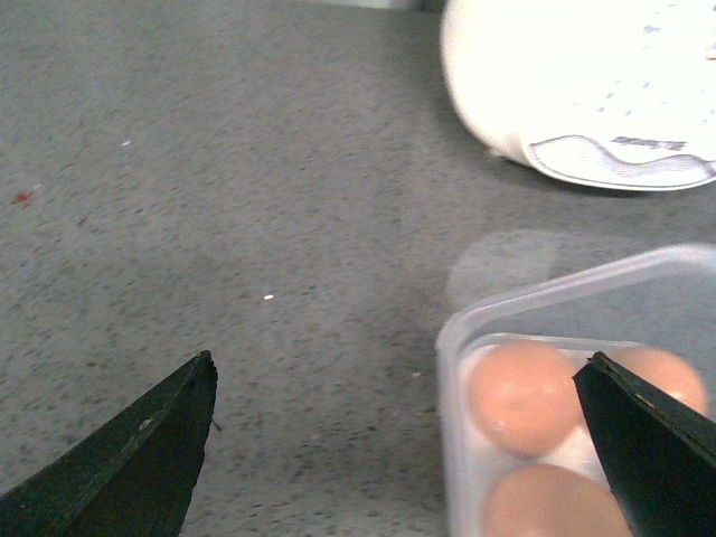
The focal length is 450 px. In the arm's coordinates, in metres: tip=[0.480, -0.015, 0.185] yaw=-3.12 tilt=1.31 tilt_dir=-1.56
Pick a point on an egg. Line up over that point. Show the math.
Egg: at (523, 402)
Going straight down, the gripper lands at: (362, 523)
Offset right in the image ≈ 0.053 m
Offset up in the image ≈ 0.023 m
Image right, in the arm's axes = (cos(yaw), sin(yaw)) = (cos(-3.12), sin(-3.12)) = (-1.000, -0.022)
Image up, in the arm's axes = (-sin(yaw), cos(yaw)) = (0.022, -1.000)
Move = offset right · image right + offset up · image up = 0.053 · (-1.000, -0.022) + 0.023 · (0.022, -1.000) = (-0.052, -0.024) m
Target = tip + move = (0.480, -0.015) + (-0.052, -0.024) = (0.428, -0.039) m
Length of the move = √((-0.052)² + (-0.024)²) = 0.057 m
Already lined up (within 0.02 m)? 0.057 ≥ 0.02, so no
